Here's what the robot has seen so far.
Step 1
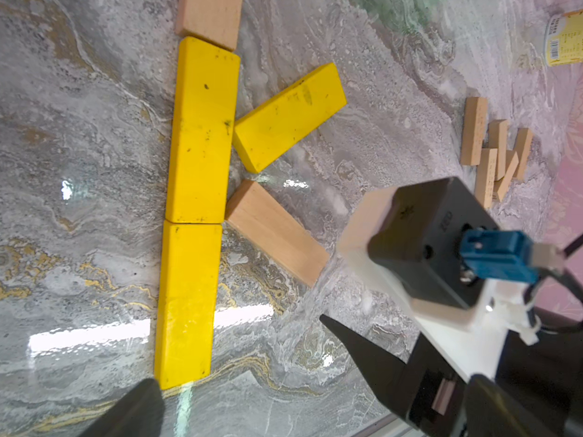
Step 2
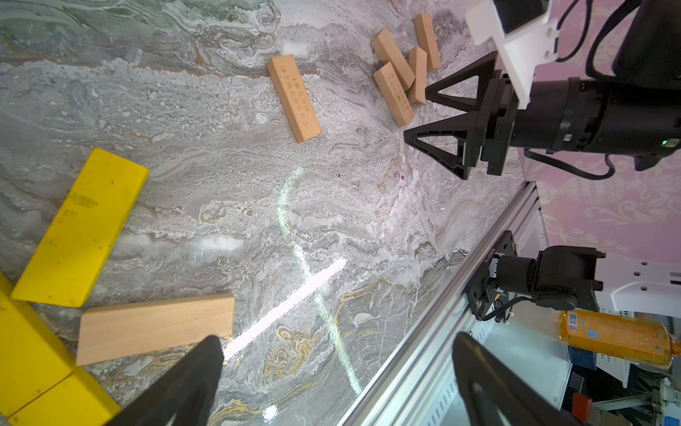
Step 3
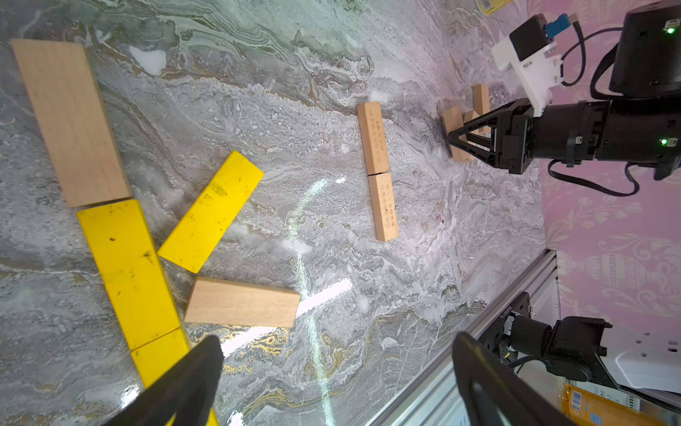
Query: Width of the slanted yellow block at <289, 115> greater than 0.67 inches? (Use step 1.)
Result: Yes.
